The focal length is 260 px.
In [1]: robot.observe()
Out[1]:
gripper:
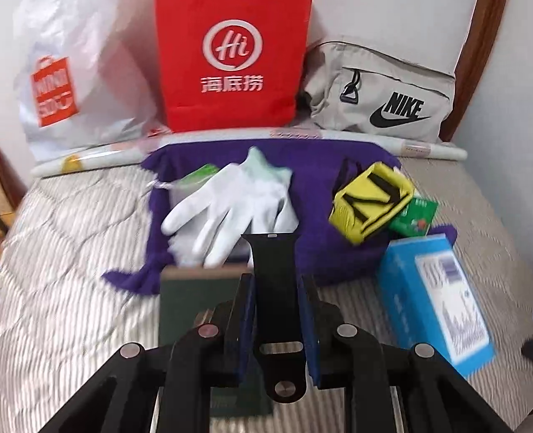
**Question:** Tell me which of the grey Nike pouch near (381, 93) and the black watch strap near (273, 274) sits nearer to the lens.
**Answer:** the black watch strap

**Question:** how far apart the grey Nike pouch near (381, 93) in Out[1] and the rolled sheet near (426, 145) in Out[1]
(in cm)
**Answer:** 15 cm

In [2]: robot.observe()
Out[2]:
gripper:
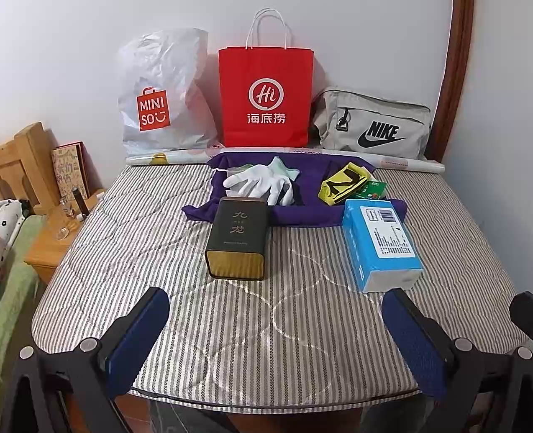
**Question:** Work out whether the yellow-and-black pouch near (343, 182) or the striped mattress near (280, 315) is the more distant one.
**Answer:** the yellow-and-black pouch

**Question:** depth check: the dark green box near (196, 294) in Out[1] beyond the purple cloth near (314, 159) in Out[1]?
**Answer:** no

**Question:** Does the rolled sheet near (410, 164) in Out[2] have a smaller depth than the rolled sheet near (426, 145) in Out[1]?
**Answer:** no

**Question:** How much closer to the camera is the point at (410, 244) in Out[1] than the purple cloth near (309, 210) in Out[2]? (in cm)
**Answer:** 21 cm

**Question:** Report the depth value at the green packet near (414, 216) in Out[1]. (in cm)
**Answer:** 27 cm

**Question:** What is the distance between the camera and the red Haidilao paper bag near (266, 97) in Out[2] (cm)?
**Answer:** 58 cm

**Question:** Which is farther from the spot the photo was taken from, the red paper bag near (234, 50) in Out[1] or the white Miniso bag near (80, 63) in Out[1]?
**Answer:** the red paper bag

